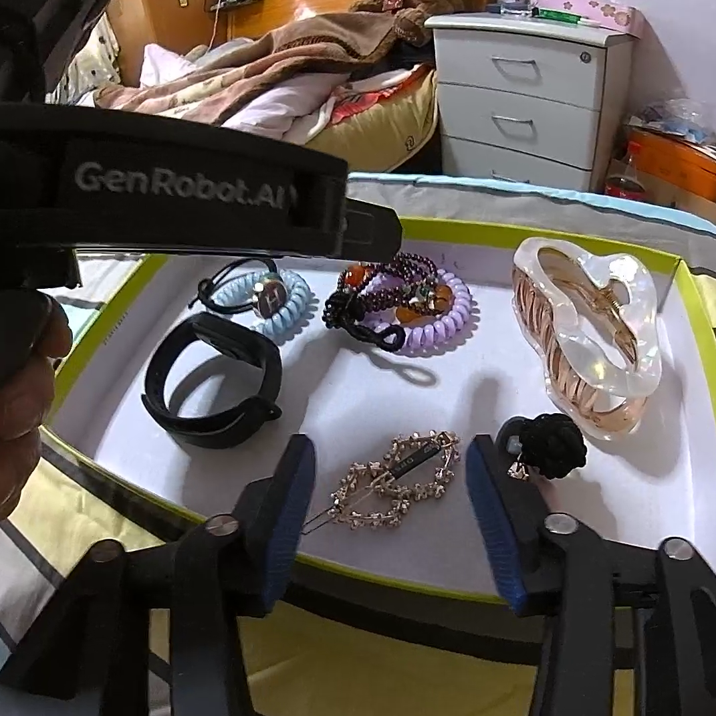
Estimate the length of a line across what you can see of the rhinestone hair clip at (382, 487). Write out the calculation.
Real size ≈ 2.3 cm
Edge pixels: (367, 462), (402, 520)
Size in the image = √((402 - 367)² + (520 - 462)²) = 68 px
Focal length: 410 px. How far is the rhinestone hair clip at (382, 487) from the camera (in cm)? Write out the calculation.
Depth = focal length · real size / size in the image = 410 · 2.3 / 68 = 13.9 cm
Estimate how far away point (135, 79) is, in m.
1.668
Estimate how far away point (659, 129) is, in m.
0.791
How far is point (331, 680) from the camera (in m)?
0.095
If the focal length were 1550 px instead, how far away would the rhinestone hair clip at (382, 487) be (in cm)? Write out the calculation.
Depth = focal length · real size / size in the image = 1550 · 2.3 / 68 = 52.4 cm
